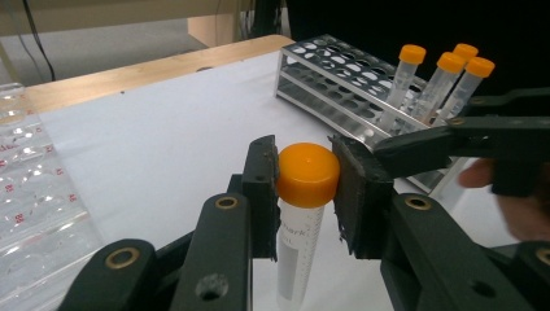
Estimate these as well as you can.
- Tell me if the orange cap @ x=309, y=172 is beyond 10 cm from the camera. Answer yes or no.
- No
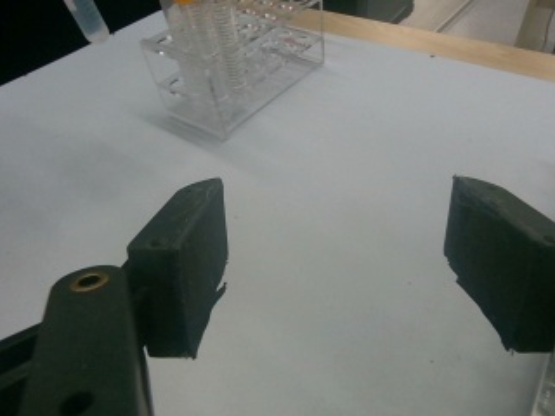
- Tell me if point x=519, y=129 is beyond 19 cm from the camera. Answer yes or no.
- Yes
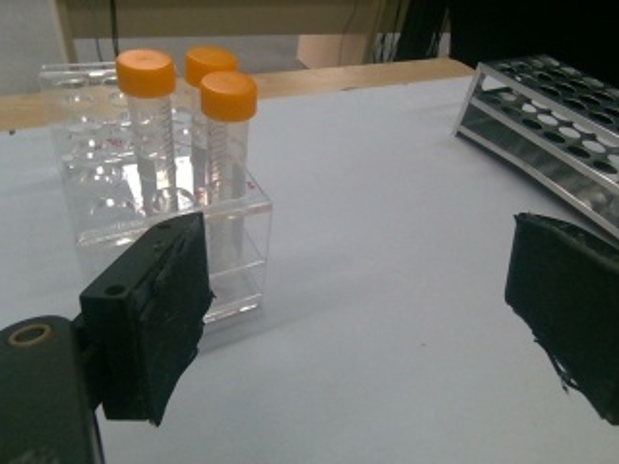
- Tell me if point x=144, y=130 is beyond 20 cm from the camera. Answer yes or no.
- No
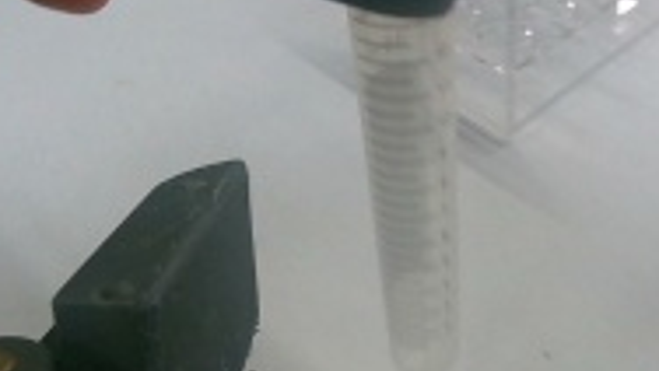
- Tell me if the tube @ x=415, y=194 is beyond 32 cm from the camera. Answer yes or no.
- No
